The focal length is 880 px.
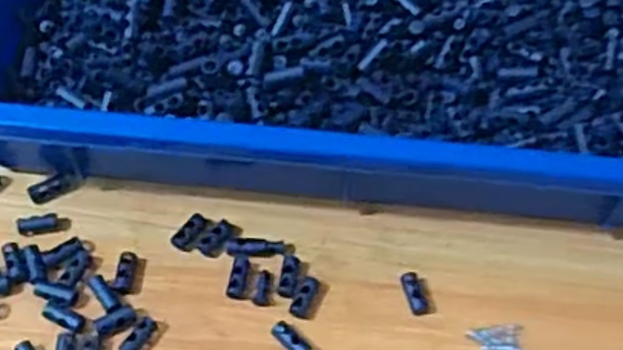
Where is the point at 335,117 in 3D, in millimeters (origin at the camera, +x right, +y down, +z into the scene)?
(11, -26, 397)

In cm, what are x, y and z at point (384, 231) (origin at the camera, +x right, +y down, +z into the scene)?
(3.4, 2.6, 41.6)

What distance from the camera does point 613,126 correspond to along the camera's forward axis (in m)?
0.39

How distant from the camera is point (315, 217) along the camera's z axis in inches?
16.48

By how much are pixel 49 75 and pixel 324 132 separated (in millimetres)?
133

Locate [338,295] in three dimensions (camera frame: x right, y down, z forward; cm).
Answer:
(1.2, 5.3, 39.1)

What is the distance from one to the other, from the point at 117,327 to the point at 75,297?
24mm

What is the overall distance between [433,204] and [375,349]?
8.2 centimetres

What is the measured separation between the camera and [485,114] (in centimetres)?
40.4

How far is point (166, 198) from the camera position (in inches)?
16.45

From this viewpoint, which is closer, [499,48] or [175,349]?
[175,349]

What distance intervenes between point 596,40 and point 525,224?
9.4 cm

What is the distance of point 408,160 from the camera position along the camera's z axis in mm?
402

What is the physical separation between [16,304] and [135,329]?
0.06 m

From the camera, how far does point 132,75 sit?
0.40 metres

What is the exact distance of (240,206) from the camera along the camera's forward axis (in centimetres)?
41.8

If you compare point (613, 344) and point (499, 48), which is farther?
point (499, 48)

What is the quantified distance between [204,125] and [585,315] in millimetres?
188

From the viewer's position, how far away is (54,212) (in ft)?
1.35

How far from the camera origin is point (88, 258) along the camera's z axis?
15.60 inches
